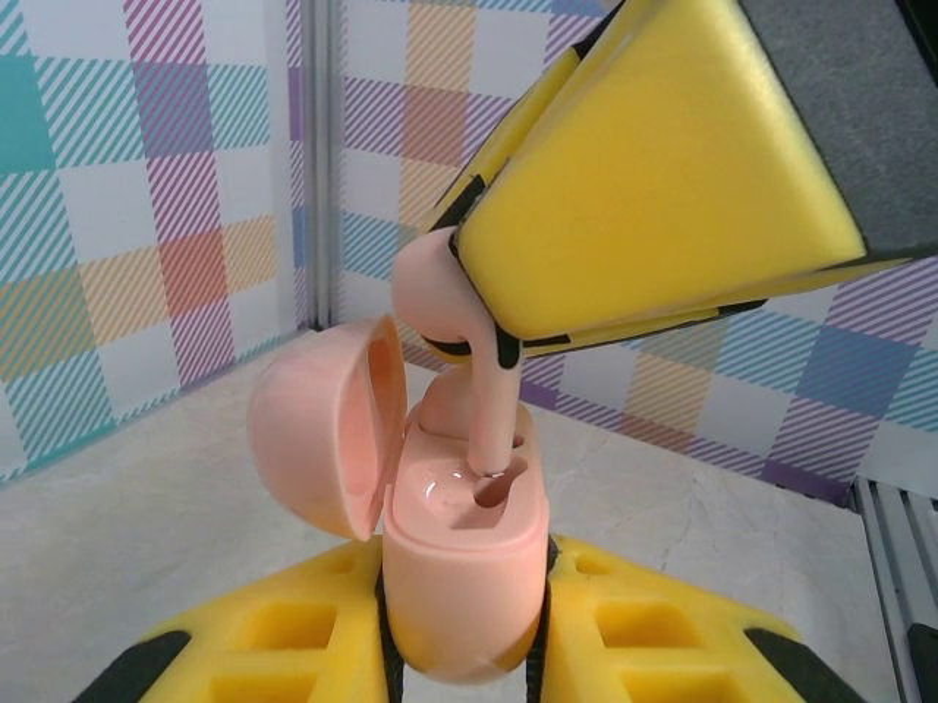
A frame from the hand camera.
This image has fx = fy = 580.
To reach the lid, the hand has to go left.
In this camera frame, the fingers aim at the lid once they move up.
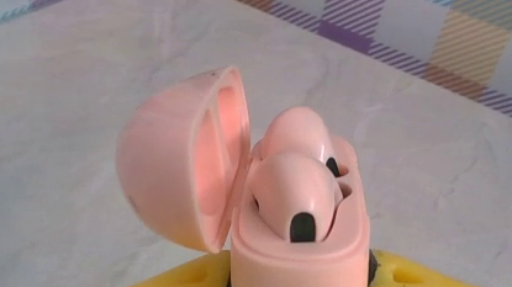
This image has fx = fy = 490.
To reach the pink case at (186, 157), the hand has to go left.
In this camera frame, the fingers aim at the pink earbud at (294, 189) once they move up.
